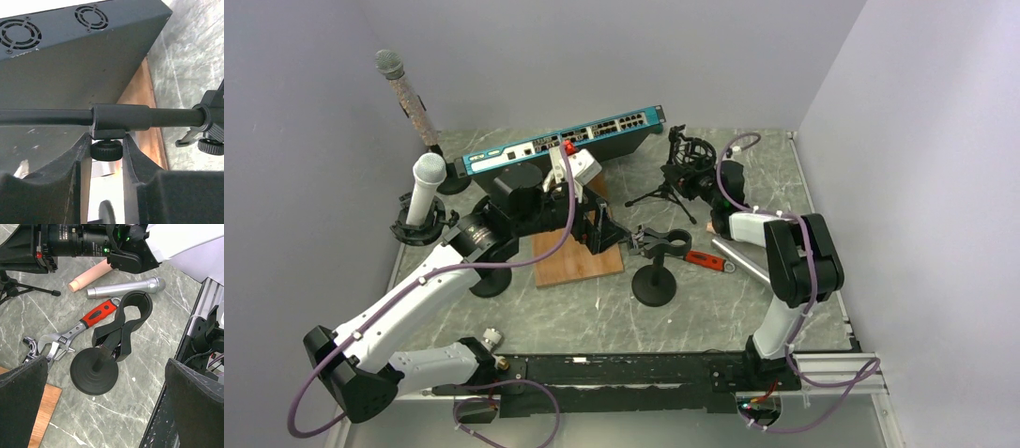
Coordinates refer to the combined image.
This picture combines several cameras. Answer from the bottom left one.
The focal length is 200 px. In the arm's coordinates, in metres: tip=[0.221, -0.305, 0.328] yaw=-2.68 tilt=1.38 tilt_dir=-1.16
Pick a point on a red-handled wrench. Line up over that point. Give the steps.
Red-handled wrench: at (71, 334)
Where the gripper would land: (72, 413)
Offset right in the image ≈ -0.022 m
Offset up in the image ≈ 0.175 m
Image right, in the arm's axes = (cos(yaw), sin(yaw)) = (cos(-2.68), sin(-2.68)) = (-0.895, -0.445)
Image up, in the arm's axes = (-sin(yaw), cos(yaw)) = (0.445, -0.895)
Move = offset right × image right + offset up × image up = -0.022 × (-0.895, -0.445) + 0.175 × (0.445, -0.895) = (0.098, -0.147) m
New position = tip + move = (0.221, -0.305) + (0.098, -0.147) = (0.319, -0.452) m
Distance to move = √(0.098² + (-0.147)²) = 0.177 m
Lined up already (within 0.02 m)? 0.177 ≥ 0.02, so no
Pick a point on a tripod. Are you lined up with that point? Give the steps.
Tripod: at (5, 284)
Where the gripper would land: (72, 413)
Offset right in the image ≈ -0.170 m
Offset up in the image ≈ 0.238 m
Image right, in the arm's axes = (cos(yaw), sin(yaw)) = (cos(-2.68), sin(-2.68)) = (-0.895, -0.445)
Image up, in the arm's axes = (-sin(yaw), cos(yaw)) = (0.445, -0.895)
Move = offset right × image right + offset up × image up = -0.170 × (-0.895, -0.445) + 0.238 × (0.445, -0.895) = (0.258, -0.137) m
New position = tip + move = (0.221, -0.305) + (0.258, -0.137) = (0.479, -0.442) m
Distance to move = √(0.258² + (-0.137)²) = 0.292 m
Lined up (within 0.02 m)? 0.292 ≥ 0.02, so no
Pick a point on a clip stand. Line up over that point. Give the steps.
Clip stand: at (94, 373)
Where the gripper would land: (72, 413)
Offset right in the image ≈ 0.038 m
Offset up in the image ≈ 0.084 m
Image right, in the arm's axes = (cos(yaw), sin(yaw)) = (cos(-2.68), sin(-2.68)) = (-0.895, -0.445)
Image up, in the arm's axes = (-sin(yaw), cos(yaw)) = (0.445, -0.895)
Move = offset right × image right + offset up × image up = 0.038 × (-0.895, -0.445) + 0.084 × (0.445, -0.895) = (0.003, -0.092) m
New position = tip + move = (0.221, -0.305) + (0.003, -0.092) = (0.224, -0.397) m
Distance to move = √(0.003² + (-0.092)²) = 0.092 m
Lined up already (within 0.02 m)? 0.092 ≥ 0.02, so no
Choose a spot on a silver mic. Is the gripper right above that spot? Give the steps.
Silver mic: at (124, 287)
Where the gripper would land: (72, 413)
Offset right in the image ≈ 0.105 m
Offset up in the image ≈ 0.328 m
Image right, in the arm's axes = (cos(yaw), sin(yaw)) = (cos(-2.68), sin(-2.68)) = (-0.895, -0.445)
Image up, in the arm's axes = (-sin(yaw), cos(yaw)) = (0.445, -0.895)
Move = offset right × image right + offset up × image up = 0.105 × (-0.895, -0.445) + 0.328 × (0.445, -0.895) = (0.052, -0.340) m
New position = tip + move = (0.221, -0.305) + (0.052, -0.340) = (0.273, -0.645) m
Distance to move = √(0.052² + (-0.340)²) = 0.344 m
Lined up (within 0.02 m)? 0.344 ≥ 0.02, so no
